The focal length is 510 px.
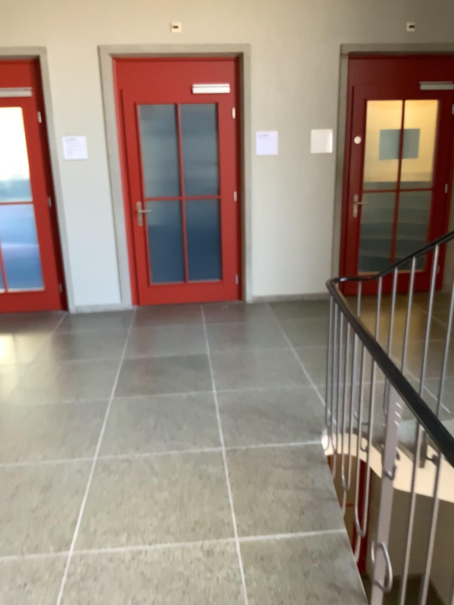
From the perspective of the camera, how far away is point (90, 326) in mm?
4770

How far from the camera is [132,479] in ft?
8.35

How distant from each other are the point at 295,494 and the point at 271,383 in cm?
120

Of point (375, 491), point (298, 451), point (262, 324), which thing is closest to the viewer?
point (375, 491)

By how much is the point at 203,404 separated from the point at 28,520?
1274 mm

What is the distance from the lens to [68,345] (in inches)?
169

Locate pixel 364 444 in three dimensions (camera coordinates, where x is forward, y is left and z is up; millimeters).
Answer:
(2029, -547, -588)

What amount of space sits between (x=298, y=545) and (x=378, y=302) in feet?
5.42

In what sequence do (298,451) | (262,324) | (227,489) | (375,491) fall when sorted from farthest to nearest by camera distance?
(262,324) → (298,451) → (227,489) → (375,491)

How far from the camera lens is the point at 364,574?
1.93 m

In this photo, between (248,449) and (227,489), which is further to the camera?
(248,449)

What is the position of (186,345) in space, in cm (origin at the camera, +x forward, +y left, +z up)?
(427, 33, -41)

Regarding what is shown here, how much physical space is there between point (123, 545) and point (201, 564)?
0.35 meters

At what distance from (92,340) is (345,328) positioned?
2.70 metres

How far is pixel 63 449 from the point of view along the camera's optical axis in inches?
111

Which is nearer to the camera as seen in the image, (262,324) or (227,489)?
(227,489)

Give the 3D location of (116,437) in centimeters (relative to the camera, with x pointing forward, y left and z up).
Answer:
(291, 63, -80)

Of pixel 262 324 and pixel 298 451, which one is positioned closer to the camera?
pixel 298 451

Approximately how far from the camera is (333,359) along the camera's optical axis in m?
2.36

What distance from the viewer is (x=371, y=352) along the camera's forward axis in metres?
1.79

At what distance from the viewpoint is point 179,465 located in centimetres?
265

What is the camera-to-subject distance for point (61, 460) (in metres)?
2.70

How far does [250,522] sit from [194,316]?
287 cm
